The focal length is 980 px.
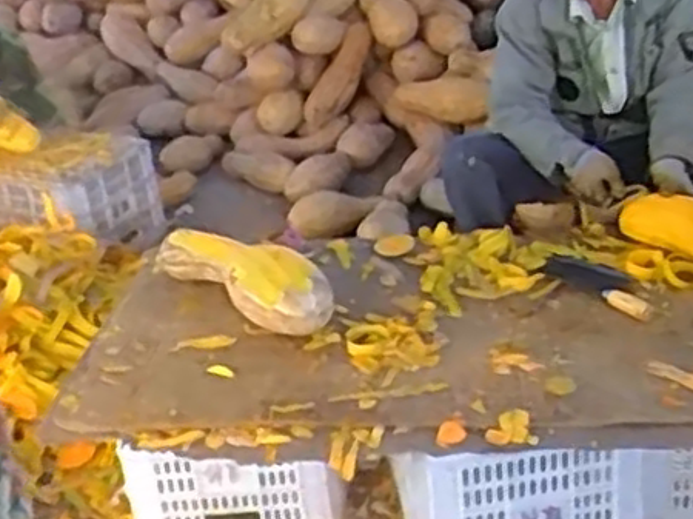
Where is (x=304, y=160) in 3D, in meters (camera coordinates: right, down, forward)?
(-0.127, -0.298, 2.960)

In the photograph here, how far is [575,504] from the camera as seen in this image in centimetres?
140.3

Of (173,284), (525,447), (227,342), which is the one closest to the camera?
(525,447)

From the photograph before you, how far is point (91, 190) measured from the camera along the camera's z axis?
250.2 cm

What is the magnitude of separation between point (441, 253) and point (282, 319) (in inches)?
15.74

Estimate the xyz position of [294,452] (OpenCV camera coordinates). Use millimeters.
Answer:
(-72, 270, 1394)

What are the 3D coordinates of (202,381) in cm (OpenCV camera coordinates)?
(-22.5, 19.1, 156.8)

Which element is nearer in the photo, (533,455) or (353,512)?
(533,455)

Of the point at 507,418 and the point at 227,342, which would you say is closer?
the point at 507,418

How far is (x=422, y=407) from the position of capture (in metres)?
1.427

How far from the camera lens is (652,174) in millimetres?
1858

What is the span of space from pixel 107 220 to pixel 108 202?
0.154ft

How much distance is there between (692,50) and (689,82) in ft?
0.234

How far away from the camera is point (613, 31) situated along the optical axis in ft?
6.338

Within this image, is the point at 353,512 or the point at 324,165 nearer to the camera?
the point at 353,512

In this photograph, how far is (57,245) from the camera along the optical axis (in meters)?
2.415

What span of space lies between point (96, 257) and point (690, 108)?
1418 mm

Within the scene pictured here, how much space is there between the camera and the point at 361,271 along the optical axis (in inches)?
73.48

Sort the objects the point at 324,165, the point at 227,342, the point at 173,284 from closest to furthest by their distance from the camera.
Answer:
the point at 227,342
the point at 173,284
the point at 324,165

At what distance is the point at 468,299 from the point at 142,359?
22.11 inches

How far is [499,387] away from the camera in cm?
145.2

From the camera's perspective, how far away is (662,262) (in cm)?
167.9

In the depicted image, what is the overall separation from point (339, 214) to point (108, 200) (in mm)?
592
